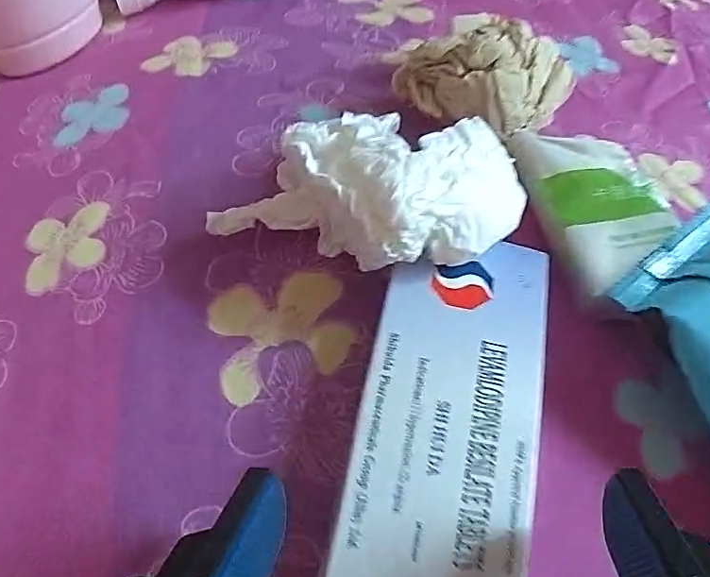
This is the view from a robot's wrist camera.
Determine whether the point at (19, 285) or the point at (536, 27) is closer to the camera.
The point at (19, 285)
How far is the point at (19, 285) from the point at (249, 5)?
About 19.1 cm
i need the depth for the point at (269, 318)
About 17.6 cm
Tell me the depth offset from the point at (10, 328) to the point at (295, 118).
About 5.6 cm
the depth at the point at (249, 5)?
About 28.5 cm
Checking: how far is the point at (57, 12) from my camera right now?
About 23.8 cm
